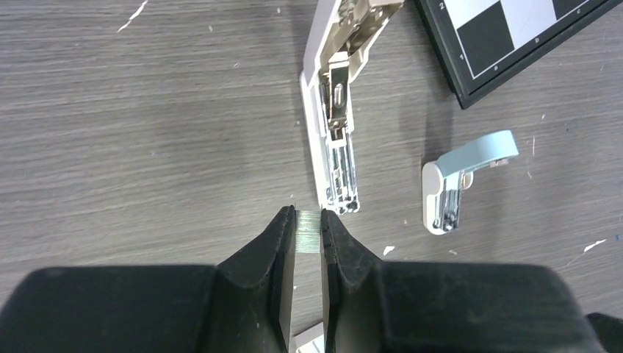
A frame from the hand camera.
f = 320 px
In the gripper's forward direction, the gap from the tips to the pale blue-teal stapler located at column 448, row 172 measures 2.4 inches.
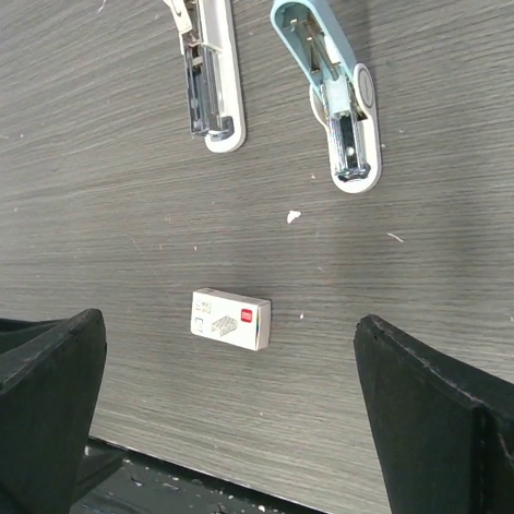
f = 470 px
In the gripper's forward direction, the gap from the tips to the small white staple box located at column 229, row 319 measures 3.6 inches.
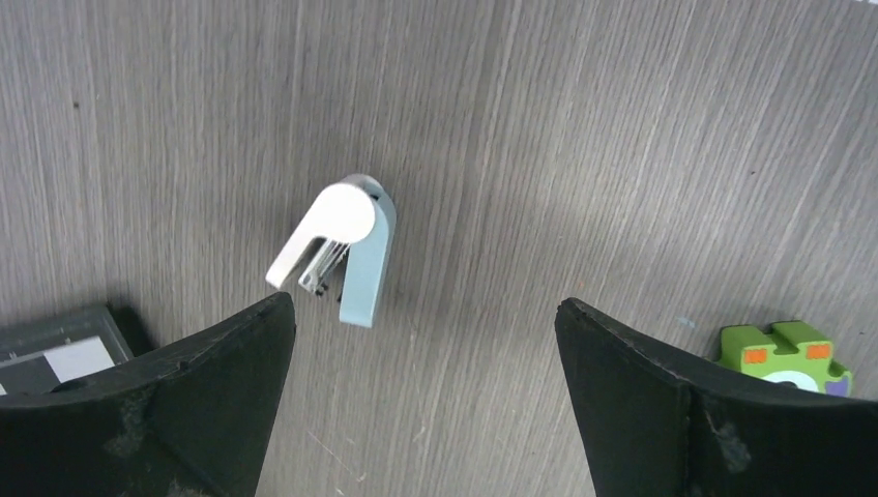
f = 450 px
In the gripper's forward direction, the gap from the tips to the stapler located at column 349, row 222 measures 1.8 inches.
